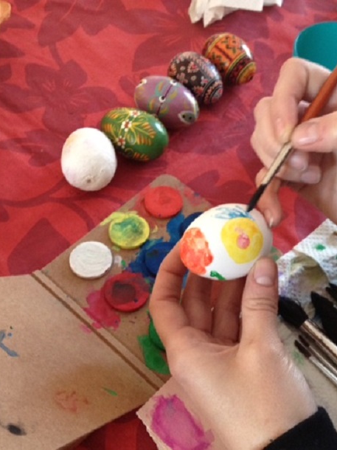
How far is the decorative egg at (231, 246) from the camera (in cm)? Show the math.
Opposite edges: (179, 241), (272, 240)
Actual size ≈ 5.5 cm
Size in pixels = √((272 − 179)² + (241 − 240)²) = 93 px
Focal length ≈ 610 px
Distance = focal length × actual size / size in pixels = 610 × 5.5 / 93 = 36.1 cm
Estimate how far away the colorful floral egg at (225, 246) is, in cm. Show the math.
Opposite edges: (179, 242), (272, 242)
Actual size ≈ 5.5 cm
Size in pixels = 272 − 179 = 93 px
Distance = focal length × actual size / size in pixels = 610 × 5.5 / 93 = 36.1 cm
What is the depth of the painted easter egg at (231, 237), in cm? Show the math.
Opposite edges: (179, 242), (272, 242)
Actual size ≈ 5.5 cm
Size in pixels = 272 − 179 = 93 px
Distance = focal length × actual size / size in pixels = 610 × 5.5 / 93 = 36.1 cm
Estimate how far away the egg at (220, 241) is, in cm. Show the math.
Opposite edges: (179, 241), (272, 241)
Actual size ≈ 5.5 cm
Size in pixels = 272 − 179 = 93 px
Distance = focal length × actual size / size in pixels = 610 × 5.5 / 93 = 36.1 cm
